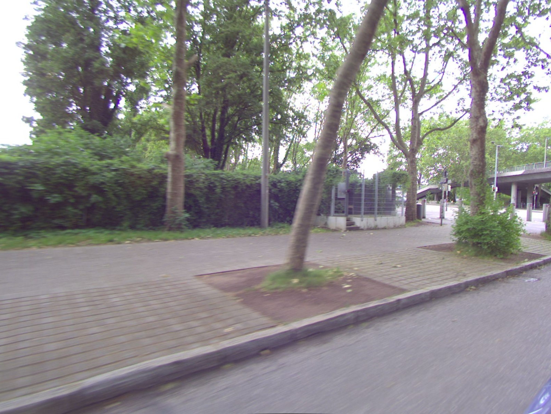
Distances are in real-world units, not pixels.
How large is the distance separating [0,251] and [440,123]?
2499 centimetres

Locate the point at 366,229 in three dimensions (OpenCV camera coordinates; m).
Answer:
(3.98, 0.96, 14.80)

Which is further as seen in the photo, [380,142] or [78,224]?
[380,142]

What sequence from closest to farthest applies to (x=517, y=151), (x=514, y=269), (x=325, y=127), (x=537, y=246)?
(x=325, y=127) → (x=514, y=269) → (x=537, y=246) → (x=517, y=151)

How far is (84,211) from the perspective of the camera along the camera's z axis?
11215mm

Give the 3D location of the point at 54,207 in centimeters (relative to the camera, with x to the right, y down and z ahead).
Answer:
(-679, 0, 1088)

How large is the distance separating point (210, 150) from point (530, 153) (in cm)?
6053

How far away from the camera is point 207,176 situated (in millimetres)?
13264

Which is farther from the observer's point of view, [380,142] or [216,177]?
[380,142]

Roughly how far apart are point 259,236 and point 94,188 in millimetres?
5416

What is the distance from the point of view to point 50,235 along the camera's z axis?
31.5 feet

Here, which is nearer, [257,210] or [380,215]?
[257,210]

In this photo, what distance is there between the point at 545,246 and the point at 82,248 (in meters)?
14.1

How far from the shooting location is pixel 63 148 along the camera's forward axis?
37.2 feet

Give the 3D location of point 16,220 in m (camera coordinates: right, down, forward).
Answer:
(-7.25, 0.37, 9.97)

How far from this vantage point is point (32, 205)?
10.5 metres

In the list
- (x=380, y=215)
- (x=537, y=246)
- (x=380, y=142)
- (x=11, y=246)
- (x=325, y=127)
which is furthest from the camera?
(x=380, y=142)

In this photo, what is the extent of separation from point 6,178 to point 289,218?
32.1ft

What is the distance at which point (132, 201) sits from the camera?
11.9m

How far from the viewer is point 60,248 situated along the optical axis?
27.9 feet

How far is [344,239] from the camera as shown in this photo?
1172 centimetres

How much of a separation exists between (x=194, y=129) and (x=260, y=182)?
10.4m

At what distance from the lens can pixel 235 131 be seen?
87.0 ft
